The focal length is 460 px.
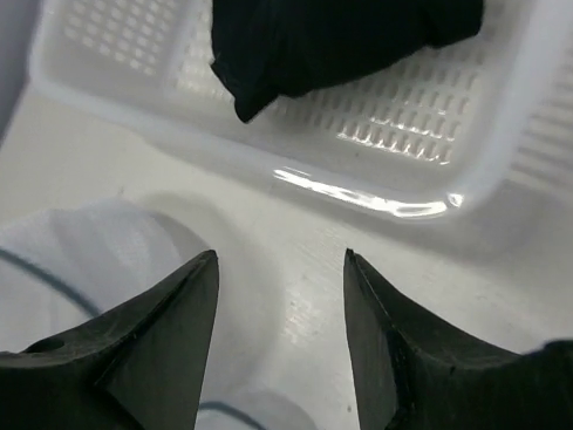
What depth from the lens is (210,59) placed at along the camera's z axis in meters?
0.384

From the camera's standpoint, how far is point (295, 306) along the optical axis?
1.046ft

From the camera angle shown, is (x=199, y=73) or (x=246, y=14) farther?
(x=199, y=73)

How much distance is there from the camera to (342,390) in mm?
295

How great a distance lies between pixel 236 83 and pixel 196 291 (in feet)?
0.708

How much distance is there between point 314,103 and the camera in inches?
12.92

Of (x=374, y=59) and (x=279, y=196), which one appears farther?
(x=279, y=196)

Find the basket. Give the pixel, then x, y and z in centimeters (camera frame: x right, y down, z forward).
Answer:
(520, 91), at (8.8, -4.6, 16.9)

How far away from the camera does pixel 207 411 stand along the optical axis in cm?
31.0

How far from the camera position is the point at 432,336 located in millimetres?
81

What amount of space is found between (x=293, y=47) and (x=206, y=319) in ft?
0.674

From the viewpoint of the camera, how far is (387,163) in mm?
298

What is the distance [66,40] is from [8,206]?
0.787ft

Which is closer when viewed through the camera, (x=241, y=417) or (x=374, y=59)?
(x=374, y=59)

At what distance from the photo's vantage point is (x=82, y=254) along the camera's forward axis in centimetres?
28.3

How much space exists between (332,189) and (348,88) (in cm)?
14.0

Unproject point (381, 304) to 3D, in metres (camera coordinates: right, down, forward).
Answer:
(0.020, 0.019, 0.099)

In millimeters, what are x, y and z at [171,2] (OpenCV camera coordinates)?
(-99, -183, 395)
